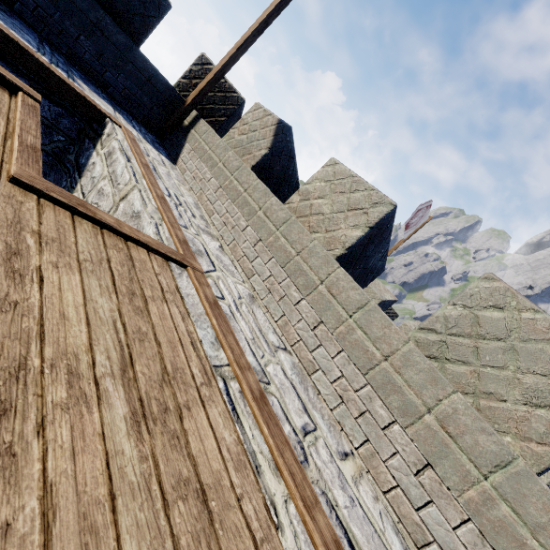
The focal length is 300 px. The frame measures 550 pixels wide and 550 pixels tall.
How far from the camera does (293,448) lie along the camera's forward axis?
1929mm

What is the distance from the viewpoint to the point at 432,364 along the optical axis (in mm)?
2575

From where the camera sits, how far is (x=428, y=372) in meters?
2.56

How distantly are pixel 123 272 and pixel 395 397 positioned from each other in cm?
240

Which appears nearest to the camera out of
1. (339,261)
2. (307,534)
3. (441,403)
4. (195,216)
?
(307,534)

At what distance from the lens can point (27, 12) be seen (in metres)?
4.60

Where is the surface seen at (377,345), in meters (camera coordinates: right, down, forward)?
(0.97, 0.67, 2.85)

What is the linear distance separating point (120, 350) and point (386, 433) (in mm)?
2282

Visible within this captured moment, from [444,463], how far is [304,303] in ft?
6.08

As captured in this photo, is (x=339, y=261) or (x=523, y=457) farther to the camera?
(x=339, y=261)

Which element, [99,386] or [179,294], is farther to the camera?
[179,294]

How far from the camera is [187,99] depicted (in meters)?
6.04

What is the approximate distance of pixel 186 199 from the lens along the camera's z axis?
15.4 feet

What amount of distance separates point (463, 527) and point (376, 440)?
2.46ft

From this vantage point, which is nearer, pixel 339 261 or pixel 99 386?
pixel 99 386

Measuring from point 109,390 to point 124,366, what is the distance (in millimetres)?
153

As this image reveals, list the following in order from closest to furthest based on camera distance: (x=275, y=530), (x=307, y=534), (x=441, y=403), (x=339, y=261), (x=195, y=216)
(x=275, y=530)
(x=307, y=534)
(x=441, y=403)
(x=339, y=261)
(x=195, y=216)

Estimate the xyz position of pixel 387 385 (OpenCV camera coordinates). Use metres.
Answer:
(1.01, 0.99, 2.68)

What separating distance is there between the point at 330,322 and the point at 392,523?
167 centimetres

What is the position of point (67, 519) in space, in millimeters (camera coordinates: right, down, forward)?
(-562, 664, 802)

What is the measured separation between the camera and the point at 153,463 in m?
1.11

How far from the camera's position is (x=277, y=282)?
3.70 meters

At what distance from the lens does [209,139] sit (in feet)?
18.6
